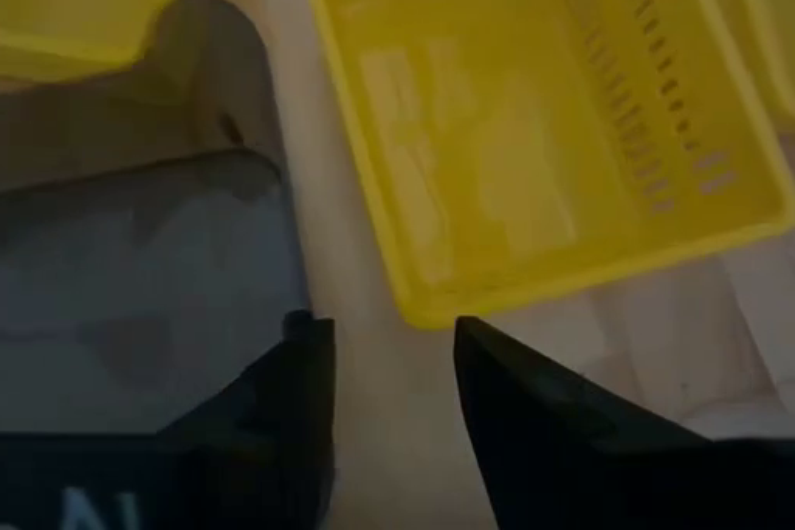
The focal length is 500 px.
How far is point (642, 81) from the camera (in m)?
0.176
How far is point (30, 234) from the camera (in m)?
0.197
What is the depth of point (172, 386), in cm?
18.6
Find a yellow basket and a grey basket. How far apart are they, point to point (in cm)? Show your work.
Yellow basket: at (557, 127), depth ≈ 19.9 cm
Grey basket: at (285, 236), depth ≈ 19.5 cm
Gap across the image ≈ 11.6 cm
Depth gap = 19.9 - 19.5 = 0.4 cm
Total distance = √(gap across the image² + depth gap²) = √(11.6² + 0.4²) = 11.6 cm
